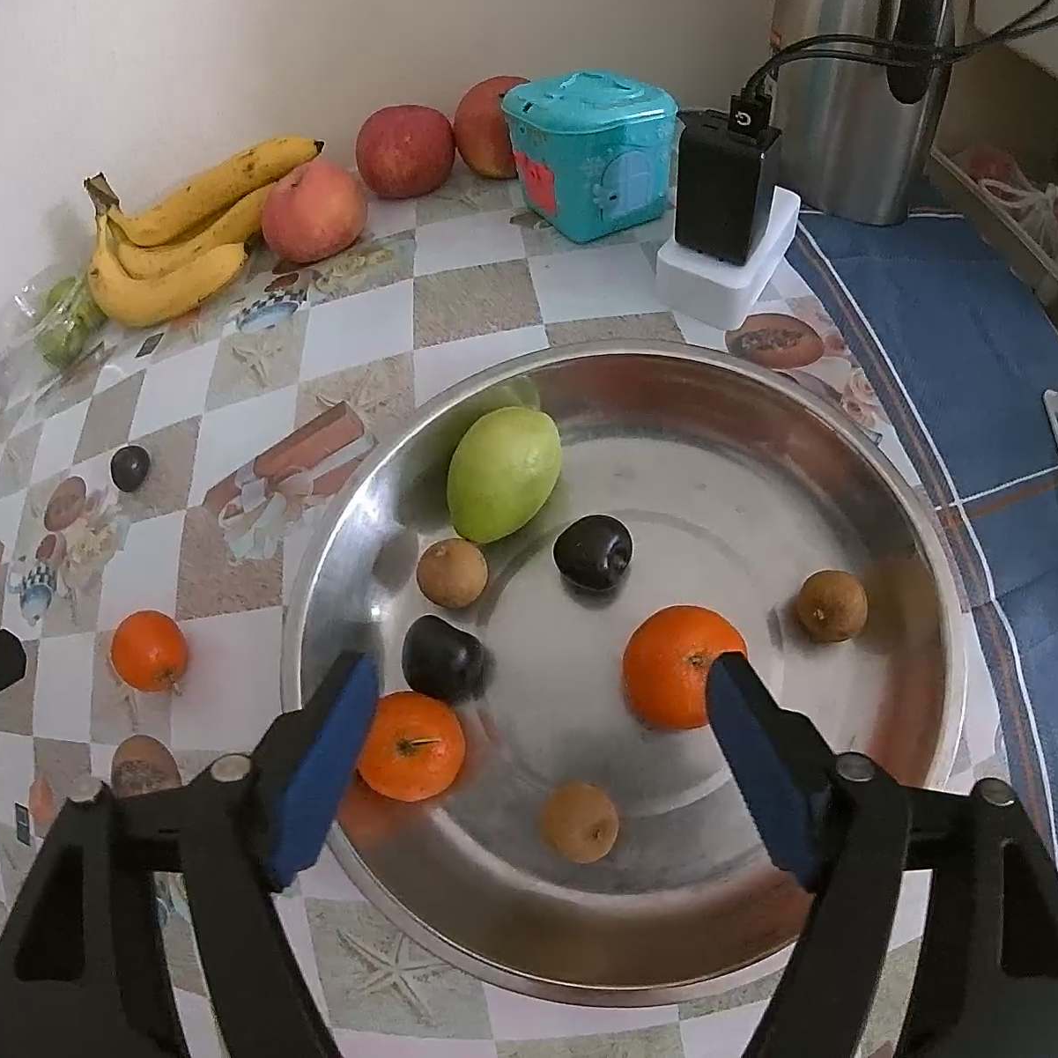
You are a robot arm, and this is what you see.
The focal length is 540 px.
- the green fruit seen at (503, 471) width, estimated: 37 millimeters
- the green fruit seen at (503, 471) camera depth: 186 millimeters
